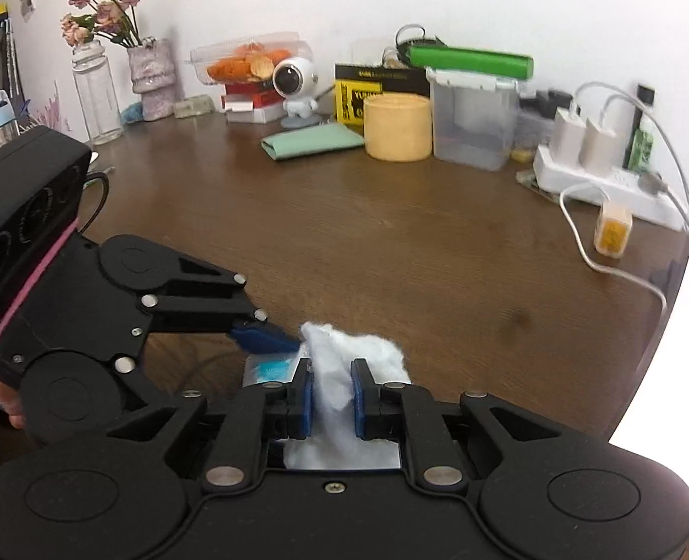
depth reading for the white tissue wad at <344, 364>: 132 mm
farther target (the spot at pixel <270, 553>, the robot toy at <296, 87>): the robot toy at <296, 87>
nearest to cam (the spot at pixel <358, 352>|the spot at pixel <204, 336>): the spot at pixel <358, 352>
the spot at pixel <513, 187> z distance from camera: 428 mm
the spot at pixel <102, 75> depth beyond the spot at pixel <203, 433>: 600 mm
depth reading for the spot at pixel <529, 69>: 371 mm
